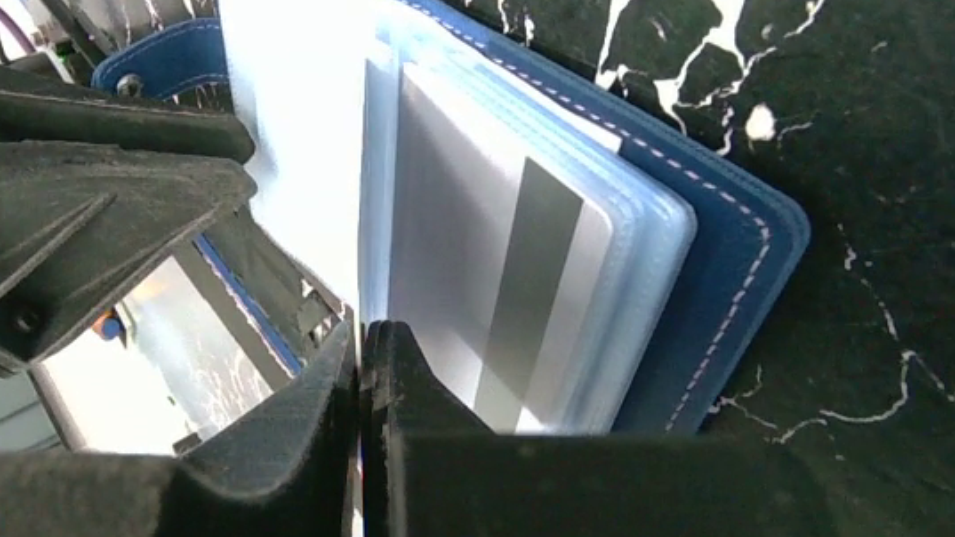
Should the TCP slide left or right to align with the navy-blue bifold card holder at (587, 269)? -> right
